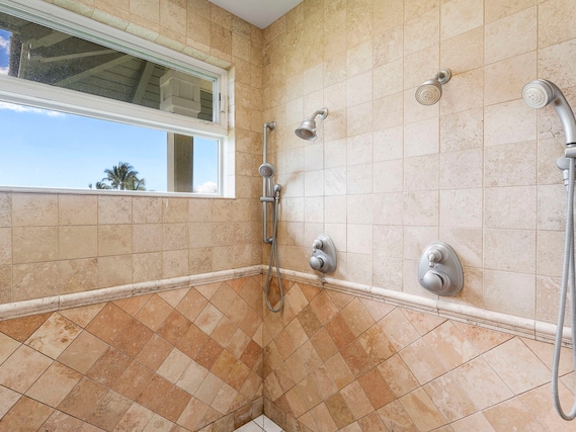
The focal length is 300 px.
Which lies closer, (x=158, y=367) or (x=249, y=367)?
(x=158, y=367)

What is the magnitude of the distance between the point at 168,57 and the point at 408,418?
7.22 ft

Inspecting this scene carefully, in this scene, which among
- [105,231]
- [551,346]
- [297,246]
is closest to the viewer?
[551,346]

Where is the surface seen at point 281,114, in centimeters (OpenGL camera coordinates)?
(-4, 64, -188)

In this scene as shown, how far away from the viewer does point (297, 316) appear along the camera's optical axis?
179 cm

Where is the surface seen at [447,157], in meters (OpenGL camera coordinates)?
(0.64, 0.24, -1.24)

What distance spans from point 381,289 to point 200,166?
1270 mm

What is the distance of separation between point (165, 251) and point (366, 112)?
125cm

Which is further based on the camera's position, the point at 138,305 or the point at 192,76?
the point at 192,76

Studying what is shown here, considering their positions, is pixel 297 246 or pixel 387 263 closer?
pixel 387 263

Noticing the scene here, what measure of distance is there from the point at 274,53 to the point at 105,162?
1.23m

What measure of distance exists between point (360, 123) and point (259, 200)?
2.64ft

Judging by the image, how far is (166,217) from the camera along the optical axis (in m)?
1.58

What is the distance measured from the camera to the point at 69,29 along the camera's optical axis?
1388mm

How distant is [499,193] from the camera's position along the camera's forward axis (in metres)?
1.12

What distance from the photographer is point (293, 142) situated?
5.95 feet

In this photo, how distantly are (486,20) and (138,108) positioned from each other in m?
1.60

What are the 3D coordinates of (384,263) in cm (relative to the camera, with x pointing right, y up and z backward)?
(45, -22, -143)

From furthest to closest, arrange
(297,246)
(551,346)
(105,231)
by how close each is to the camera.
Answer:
(297,246)
(105,231)
(551,346)

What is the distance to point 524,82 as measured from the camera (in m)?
1.07

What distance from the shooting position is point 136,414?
1468 mm

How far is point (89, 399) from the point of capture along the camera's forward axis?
4.38 feet

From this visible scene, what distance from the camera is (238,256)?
1.88 metres
